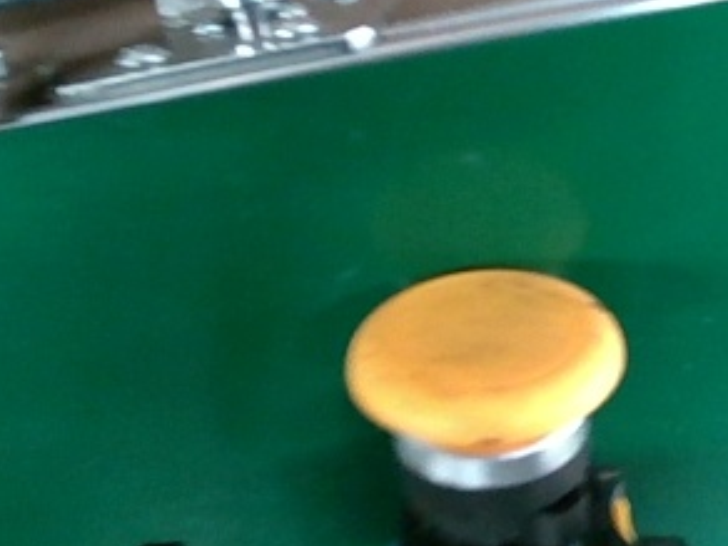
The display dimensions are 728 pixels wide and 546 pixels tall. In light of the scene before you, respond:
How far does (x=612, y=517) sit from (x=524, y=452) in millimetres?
25

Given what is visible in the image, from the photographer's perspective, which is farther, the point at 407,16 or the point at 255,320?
the point at 407,16

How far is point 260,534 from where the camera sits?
7.07 inches

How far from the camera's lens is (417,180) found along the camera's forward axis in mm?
146

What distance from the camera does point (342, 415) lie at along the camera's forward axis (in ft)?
0.547

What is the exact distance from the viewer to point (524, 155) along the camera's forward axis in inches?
5.61

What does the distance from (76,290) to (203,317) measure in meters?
0.021

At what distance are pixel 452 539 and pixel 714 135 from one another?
0.240 ft

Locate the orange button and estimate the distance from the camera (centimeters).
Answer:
[487, 367], 13.9 centimeters

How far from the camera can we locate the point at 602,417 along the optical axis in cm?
16.1

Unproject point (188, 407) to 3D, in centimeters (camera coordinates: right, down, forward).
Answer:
(-2.9, 2.3, 16.9)

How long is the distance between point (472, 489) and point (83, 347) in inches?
2.70

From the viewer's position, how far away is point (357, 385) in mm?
145

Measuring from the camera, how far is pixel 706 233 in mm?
145

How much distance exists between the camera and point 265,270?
15.6 centimetres

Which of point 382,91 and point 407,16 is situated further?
point 407,16

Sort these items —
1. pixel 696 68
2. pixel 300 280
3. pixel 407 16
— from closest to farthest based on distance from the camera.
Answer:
1. pixel 696 68
2. pixel 300 280
3. pixel 407 16

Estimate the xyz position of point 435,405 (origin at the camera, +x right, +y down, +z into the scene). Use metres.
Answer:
(0.010, 0.018, 0.137)
